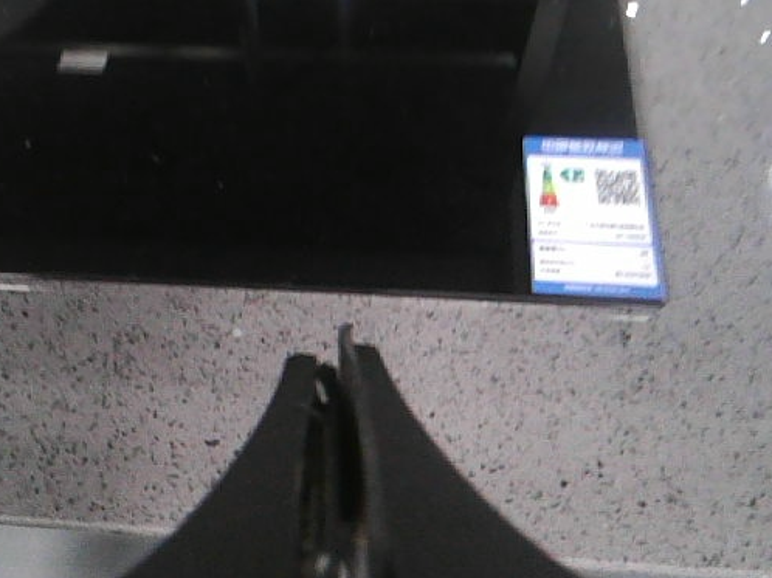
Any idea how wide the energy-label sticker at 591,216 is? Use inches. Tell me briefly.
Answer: The true width of the energy-label sticker at 591,216 is 1.9 inches.
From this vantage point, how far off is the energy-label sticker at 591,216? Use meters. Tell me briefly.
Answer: The camera sees the energy-label sticker at 591,216 at a depth of 0.292 meters.
